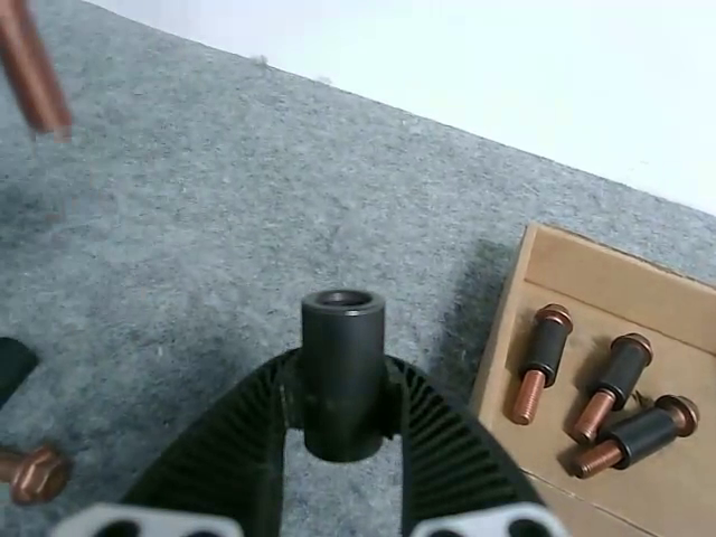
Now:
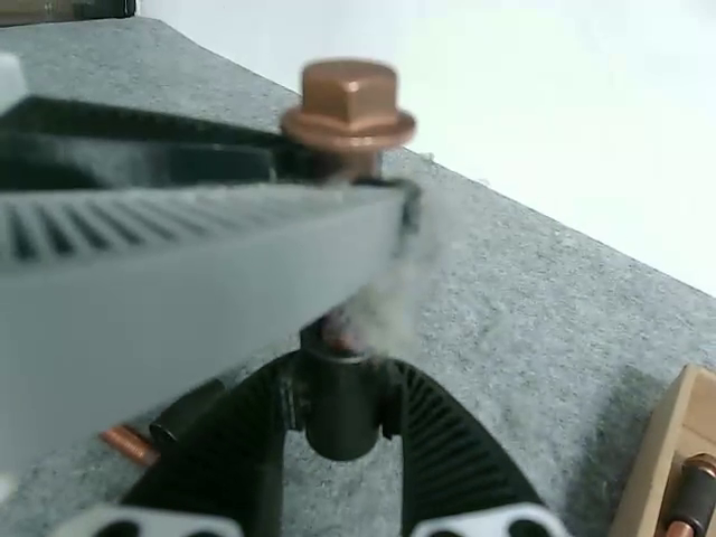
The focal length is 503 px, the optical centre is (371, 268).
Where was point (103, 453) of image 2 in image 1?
out of view
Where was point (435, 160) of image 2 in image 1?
[269, 64]
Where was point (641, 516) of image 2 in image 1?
[490, 373]
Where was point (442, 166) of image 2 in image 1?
[277, 68]
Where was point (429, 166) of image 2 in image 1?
[262, 70]
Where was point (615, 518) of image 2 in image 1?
[475, 382]
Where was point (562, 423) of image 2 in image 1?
[420, 306]
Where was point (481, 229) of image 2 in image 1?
[326, 130]
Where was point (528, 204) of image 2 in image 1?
[374, 97]
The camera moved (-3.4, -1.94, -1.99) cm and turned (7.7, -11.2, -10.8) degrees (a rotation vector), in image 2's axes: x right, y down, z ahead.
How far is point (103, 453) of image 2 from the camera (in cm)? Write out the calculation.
Match in image 1: out of view, so can't triangulate
Depth by eye ≈ 21.4 cm
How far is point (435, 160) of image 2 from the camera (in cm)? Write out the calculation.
Match in image 1: (269, 64)
Lens distortion: small
Corrected for the turn = (269, 64) rotated by (-7.7, 11.2, 10.8) degrees = (402, 136)
Shift in x = 402 − 435 = -33 px
Pixels from centre = 402 − 371 = 31 px
Depth = (focal length × move right − pixels from centre × move ahead) / shift = (503 × (-3.4) − 31 × (-1.99)) / (-33) = (-1710.2 − (-61.69)) / (-33) = -1648.51 / (-33) = 50.0 cm
